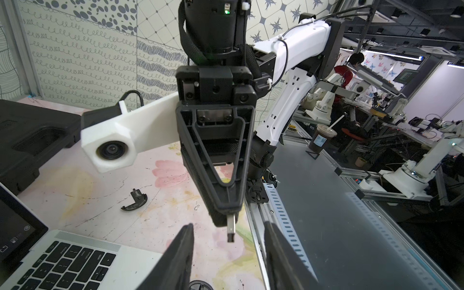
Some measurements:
gripper lateral delta to the laptop at pixel [49, 260]:
Left: 27.6 cm.
wrist cam up-down from the gripper's centerline to the laptop at pixel [49, 260]:
Down: 17.8 cm.
forward distance from the gripper tips along the tool axis to the laptop at pixel [49, 260]:
8.3 cm.
